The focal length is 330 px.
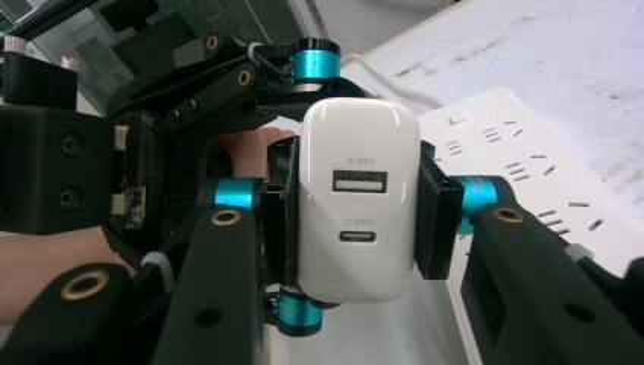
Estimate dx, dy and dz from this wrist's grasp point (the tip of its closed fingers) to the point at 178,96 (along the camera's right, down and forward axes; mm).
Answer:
(-66, -41, 20)

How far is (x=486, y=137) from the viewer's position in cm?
22.4

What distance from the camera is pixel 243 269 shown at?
60mm

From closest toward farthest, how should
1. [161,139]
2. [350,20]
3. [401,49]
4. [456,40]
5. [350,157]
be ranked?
[350,157] → [161,139] → [456,40] → [401,49] → [350,20]

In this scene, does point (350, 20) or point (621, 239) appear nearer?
point (621, 239)

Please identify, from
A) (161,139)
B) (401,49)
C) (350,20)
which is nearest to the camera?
(161,139)

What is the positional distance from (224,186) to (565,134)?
251mm

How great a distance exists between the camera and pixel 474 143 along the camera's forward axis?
22.5 centimetres

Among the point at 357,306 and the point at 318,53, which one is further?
the point at 357,306

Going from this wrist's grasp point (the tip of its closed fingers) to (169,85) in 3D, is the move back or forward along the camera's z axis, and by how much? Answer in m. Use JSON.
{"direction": "forward", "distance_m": 0.019}

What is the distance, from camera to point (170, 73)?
0.127 metres

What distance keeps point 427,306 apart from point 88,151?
0.179 meters

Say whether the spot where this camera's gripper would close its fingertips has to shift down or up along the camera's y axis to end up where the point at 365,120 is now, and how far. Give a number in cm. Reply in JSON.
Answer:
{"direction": "up", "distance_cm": 2.3}

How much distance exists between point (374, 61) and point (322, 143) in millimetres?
479

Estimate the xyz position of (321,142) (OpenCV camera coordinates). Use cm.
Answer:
(0.0, -1.1, 9.0)

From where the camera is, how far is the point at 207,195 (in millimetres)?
90

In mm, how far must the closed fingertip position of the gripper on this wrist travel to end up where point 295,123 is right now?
366

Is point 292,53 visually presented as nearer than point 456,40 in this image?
Yes

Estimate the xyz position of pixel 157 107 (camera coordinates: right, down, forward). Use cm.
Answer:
(-6.8, -3.1, 13.6)

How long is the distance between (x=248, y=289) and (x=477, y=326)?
0.053 m

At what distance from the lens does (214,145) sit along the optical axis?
0.515 ft

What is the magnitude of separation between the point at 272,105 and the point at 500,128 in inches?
7.03

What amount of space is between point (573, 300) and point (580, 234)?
0.396ft

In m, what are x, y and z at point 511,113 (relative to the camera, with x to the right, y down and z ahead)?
(0.134, -0.048, 0.232)

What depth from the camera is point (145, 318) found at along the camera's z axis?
5.9 centimetres

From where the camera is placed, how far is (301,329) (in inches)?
4.42

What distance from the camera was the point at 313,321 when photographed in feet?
0.371
